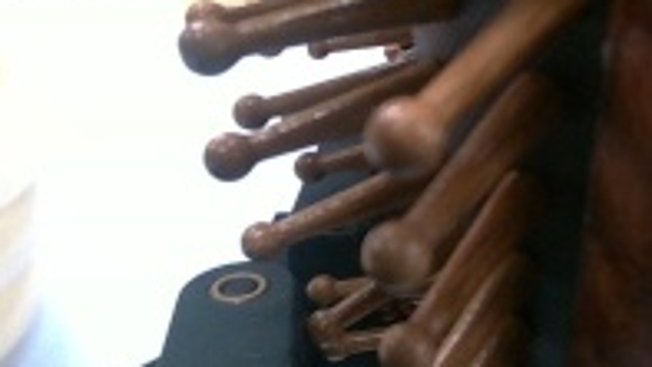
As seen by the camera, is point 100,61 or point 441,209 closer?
point 441,209

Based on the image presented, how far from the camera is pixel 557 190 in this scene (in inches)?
2.48

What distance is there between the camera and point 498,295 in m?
0.068

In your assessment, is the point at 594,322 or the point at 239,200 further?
the point at 239,200

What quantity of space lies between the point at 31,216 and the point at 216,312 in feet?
0.617

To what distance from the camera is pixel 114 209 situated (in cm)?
34.0

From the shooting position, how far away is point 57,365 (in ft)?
0.883

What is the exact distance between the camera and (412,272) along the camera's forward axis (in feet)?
0.179

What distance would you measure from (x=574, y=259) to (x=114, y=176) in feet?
1.042

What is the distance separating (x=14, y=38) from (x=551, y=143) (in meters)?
0.459

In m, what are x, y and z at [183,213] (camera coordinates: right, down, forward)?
(-0.064, 0.014, 0.348)

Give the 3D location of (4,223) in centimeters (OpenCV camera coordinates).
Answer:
(-9.5, 1.2, 23.1)

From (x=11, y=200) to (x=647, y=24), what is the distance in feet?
0.706

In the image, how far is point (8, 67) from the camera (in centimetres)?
23.4

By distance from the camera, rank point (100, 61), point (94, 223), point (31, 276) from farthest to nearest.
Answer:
point (100, 61)
point (94, 223)
point (31, 276)

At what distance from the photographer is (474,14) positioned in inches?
2.51

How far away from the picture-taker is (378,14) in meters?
0.062

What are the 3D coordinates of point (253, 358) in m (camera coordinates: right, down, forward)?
(-0.006, 0.016, 0.068)

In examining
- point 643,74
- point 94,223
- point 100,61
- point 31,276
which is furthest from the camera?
point 100,61

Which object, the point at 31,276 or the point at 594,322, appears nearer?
the point at 594,322

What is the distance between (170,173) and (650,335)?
32.6cm

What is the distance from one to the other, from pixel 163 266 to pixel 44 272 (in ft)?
0.147

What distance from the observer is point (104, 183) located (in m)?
0.353
